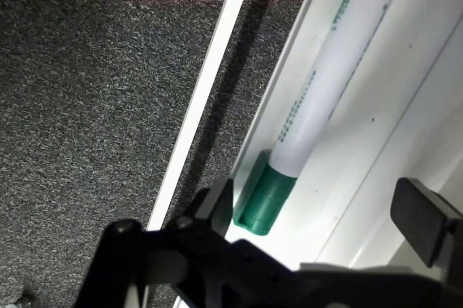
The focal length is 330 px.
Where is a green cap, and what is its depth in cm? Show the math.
Pixel: (273, 186)
Edges: (251, 193), (280, 209)
Size in the image = sqrt((280 - 251)^2 + (209 - 193)^2) = 33 px
True size: about 1.6 cm
Distance = focal length * true size / size in the image = 330 * 1.6 / 33 = 16.0 cm
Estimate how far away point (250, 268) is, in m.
0.09
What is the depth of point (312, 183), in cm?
17.5
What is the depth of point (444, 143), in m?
0.16
